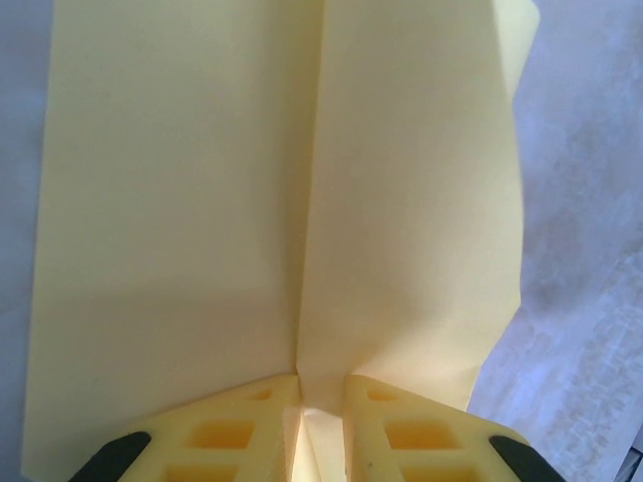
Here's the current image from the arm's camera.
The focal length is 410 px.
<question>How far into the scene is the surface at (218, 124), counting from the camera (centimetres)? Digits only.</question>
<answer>6.4</answer>
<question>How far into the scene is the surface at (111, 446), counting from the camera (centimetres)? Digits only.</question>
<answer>5.9</answer>
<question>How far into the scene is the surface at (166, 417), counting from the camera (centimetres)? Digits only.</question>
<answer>6.9</answer>
